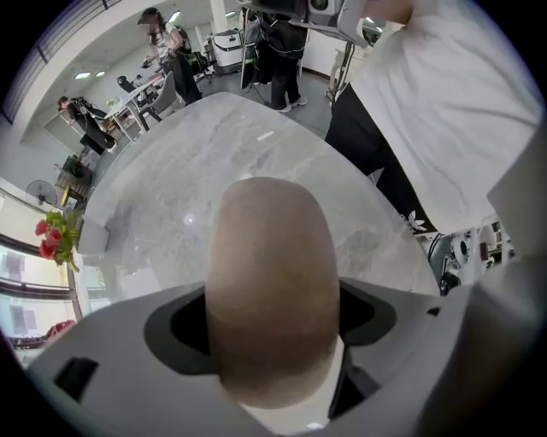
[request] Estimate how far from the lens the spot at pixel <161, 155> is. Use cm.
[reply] 21.6
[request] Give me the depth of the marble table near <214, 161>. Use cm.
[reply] 20.2
